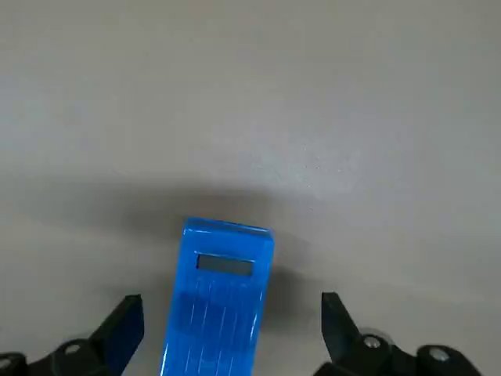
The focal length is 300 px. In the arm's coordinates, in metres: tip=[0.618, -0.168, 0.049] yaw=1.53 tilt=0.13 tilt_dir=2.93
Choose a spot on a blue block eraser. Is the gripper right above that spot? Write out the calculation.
Blue block eraser: pixel (219, 294)
Going straight down, the gripper lands at: (235, 288)
Error right in the image ≈ -0.009 m
Error up in the image ≈ -0.003 m
Image right, in the arm's axes = (cos(yaw), sin(yaw)) = (cos(1.53), sin(1.53)) = (0.041, 0.999)
Image up, in the arm's axes = (-sin(yaw), cos(yaw)) = (-0.999, 0.041)
Move = error right × image right + error up × image up = -0.009 × (0.041, 0.999) + (-0.003) × (-0.999, 0.041) = (0.003, -0.009) m
Goal = tip + move = (0.618, -0.168) + (0.003, -0.009) = (0.621, -0.177) m
Distance to move = √(0.003² + (-0.009)²) = 0.009 m
Lined up (within 0.02 m)? 0.009 < 0.02, so yes
